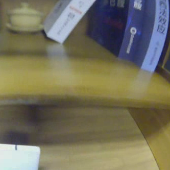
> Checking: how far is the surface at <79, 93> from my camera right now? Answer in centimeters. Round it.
It's about 16 centimeters away.
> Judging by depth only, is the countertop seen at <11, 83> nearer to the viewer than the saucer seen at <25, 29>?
Yes
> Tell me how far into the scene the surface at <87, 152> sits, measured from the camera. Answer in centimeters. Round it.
Roughly 24 centimeters from the viewpoint.
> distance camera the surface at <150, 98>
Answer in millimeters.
208 millimeters from the camera.
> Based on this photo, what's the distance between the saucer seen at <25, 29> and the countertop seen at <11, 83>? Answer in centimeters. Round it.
It's about 23 centimeters.
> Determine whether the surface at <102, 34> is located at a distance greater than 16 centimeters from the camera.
Yes
